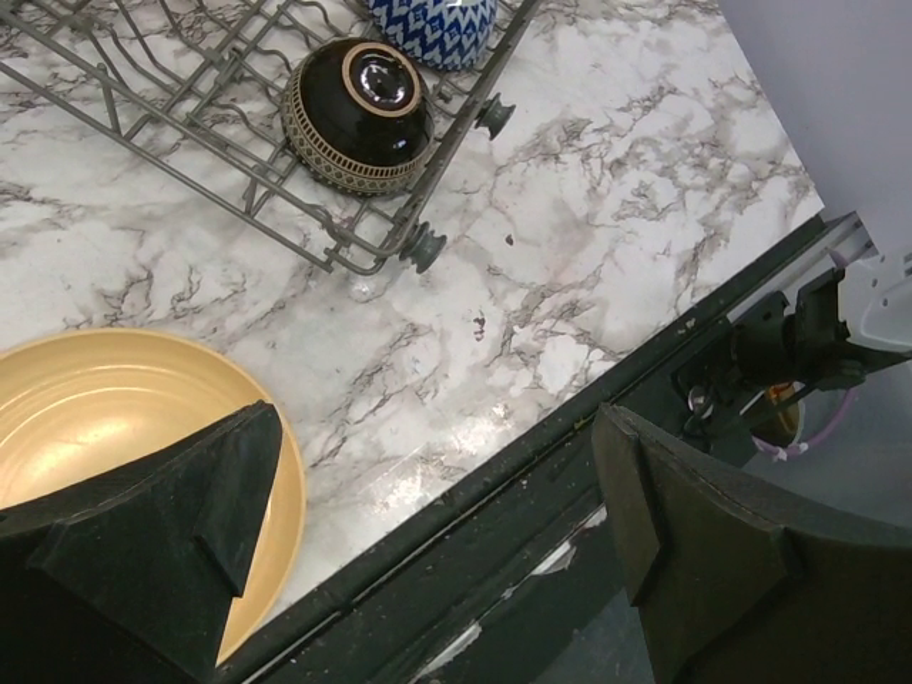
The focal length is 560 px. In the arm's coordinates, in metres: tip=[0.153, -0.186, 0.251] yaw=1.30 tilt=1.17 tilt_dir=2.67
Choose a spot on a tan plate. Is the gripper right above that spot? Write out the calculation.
Tan plate: at (93, 399)
Going straight down, the gripper lands at: (300, 459)
Offset right in the image ≈ -0.114 m
Offset up in the image ≈ 0.031 m
Image right, in the arm's axes = (cos(yaw), sin(yaw)) = (cos(1.30), sin(1.30)) = (0.267, 0.964)
Image up, in the arm's axes = (-sin(yaw), cos(yaw)) = (-0.964, 0.267)
Move = offset right × image right + offset up × image up = -0.114 × (0.267, 0.964) + 0.031 × (-0.964, 0.267) = (-0.060, -0.102) m
New position = tip + move = (0.153, -0.186) + (-0.060, -0.102) = (0.093, -0.288) m
Length of the move = √((-0.060)² + (-0.102)²) = 0.118 m
Lined up (within 0.02 m)? 0.118 ≥ 0.02, so no
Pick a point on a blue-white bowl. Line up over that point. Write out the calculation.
Blue-white bowl: at (445, 34)
Going straight down, the gripper lands at: (300, 459)
Offset right in the image ≈ 0.085 m
Offset up in the image ≈ 0.327 m
Image right, in the arm's axes = (cos(yaw), sin(yaw)) = (cos(1.30), sin(1.30)) = (0.267, 0.964)
Image up, in the arm's axes = (-sin(yaw), cos(yaw)) = (-0.964, 0.267)
Move = offset right × image right + offset up × image up = 0.085 × (0.267, 0.964) + 0.327 × (-0.964, 0.267) = (-0.293, 0.169) m
New position = tip + move = (0.153, -0.186) + (-0.293, 0.169) = (-0.140, -0.017) m
Length of the move = √((-0.293)² + 0.169²) = 0.338 m
Lined up before moving (within 0.02 m)? 0.338 ≥ 0.02, so no
